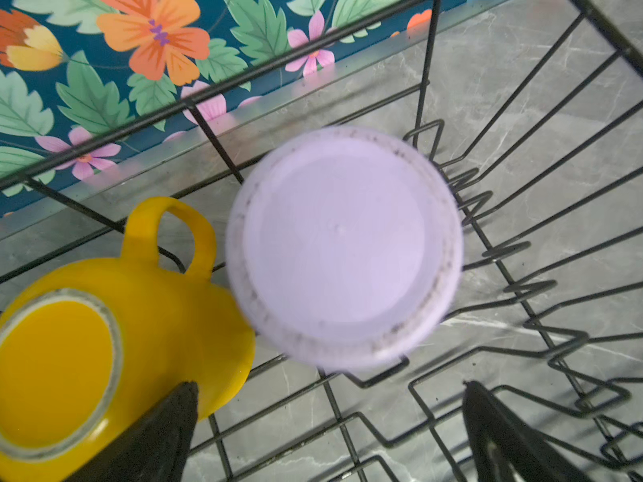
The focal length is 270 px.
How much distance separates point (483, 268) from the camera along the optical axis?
21.2cm

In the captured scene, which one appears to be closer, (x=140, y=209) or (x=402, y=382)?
(x=140, y=209)

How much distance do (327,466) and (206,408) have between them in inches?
4.14

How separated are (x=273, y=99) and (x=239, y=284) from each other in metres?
0.269

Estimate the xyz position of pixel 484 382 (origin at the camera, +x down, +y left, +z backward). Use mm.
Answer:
(97, -119, -191)

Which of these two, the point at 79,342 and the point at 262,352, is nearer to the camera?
the point at 79,342

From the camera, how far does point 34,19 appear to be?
18.2 cm

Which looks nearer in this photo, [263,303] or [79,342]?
[263,303]

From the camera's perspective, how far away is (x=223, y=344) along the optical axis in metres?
0.142

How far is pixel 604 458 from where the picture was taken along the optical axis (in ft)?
0.568

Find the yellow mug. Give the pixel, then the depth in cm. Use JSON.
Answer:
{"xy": [98, 346], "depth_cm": 9.7}

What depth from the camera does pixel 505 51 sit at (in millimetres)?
267

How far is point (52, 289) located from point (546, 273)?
11.82 inches

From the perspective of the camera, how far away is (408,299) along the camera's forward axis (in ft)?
0.200

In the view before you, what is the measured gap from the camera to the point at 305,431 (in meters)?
0.193

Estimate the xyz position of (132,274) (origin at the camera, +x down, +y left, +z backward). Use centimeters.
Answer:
(1.3, 7.5, -11.0)

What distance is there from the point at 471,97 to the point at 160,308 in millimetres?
300

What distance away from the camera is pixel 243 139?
26.7cm
